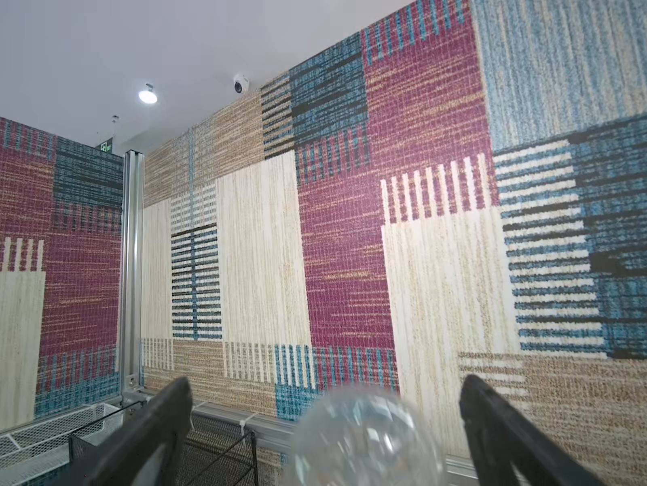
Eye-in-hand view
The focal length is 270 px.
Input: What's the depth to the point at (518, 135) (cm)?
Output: 30 centimetres
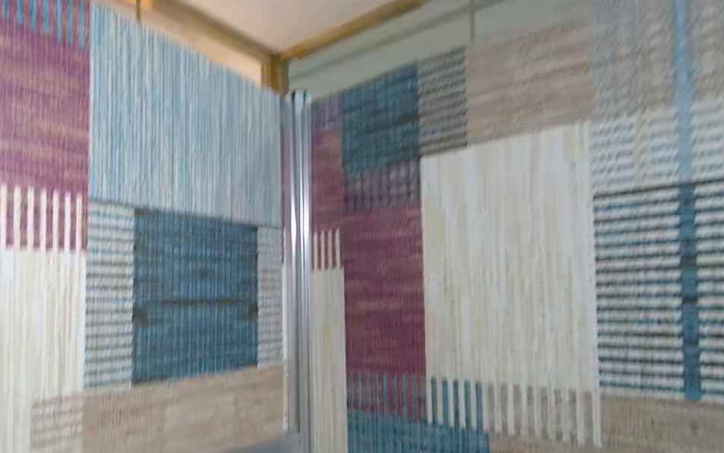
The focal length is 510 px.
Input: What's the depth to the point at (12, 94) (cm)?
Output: 46 centimetres
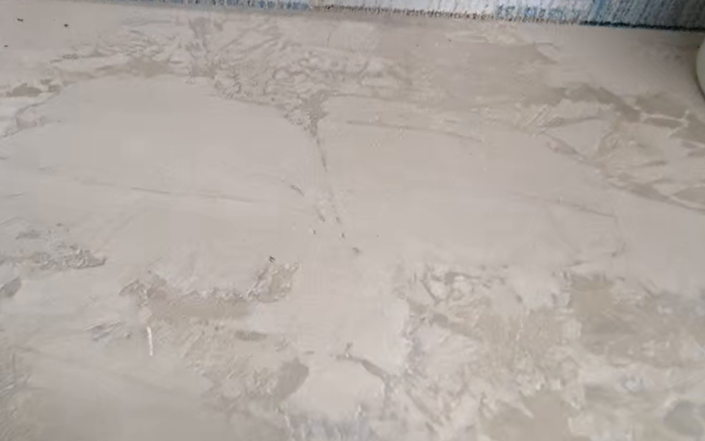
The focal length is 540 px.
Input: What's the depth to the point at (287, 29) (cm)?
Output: 37 centimetres
